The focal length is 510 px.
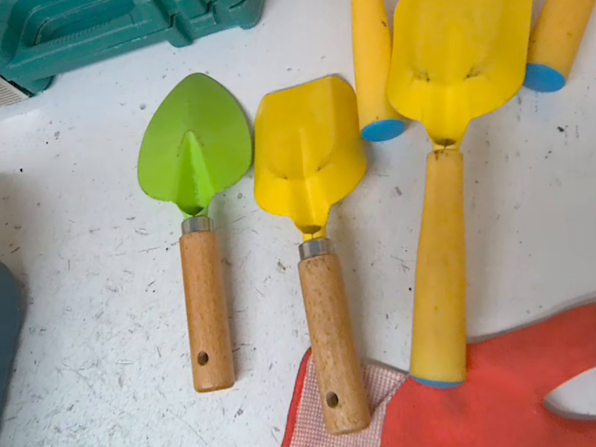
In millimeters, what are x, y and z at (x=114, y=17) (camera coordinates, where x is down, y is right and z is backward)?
(-133, -127, -350)

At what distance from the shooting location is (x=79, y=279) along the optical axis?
321 millimetres

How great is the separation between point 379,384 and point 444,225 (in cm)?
8.1

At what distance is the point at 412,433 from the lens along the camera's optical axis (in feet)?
0.77

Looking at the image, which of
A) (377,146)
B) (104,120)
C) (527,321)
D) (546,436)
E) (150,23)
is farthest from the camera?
(104,120)

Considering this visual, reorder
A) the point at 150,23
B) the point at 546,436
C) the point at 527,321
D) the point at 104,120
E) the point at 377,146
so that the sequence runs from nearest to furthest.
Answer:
the point at 546,436
the point at 527,321
the point at 377,146
the point at 150,23
the point at 104,120

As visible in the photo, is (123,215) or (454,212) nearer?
(454,212)

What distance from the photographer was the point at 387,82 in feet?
0.91

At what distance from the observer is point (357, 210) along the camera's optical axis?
287 millimetres

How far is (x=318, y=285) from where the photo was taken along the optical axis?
24.8 cm

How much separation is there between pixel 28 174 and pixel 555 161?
0.34m

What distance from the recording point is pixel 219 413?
27.0 cm

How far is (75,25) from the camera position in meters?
0.35

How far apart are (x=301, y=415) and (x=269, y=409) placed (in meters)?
0.02

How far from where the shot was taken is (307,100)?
299mm

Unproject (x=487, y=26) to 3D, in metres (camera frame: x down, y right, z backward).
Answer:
(-0.091, 0.094, -0.255)

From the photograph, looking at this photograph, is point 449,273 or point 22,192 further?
point 22,192

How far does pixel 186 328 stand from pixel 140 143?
12.6 cm

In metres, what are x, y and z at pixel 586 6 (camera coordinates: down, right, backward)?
(-0.104, 0.148, -0.266)

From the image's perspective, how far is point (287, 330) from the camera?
10.86 inches

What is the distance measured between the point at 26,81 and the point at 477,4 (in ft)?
0.99

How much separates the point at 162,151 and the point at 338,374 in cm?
16.2

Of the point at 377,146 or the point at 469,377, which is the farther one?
the point at 377,146
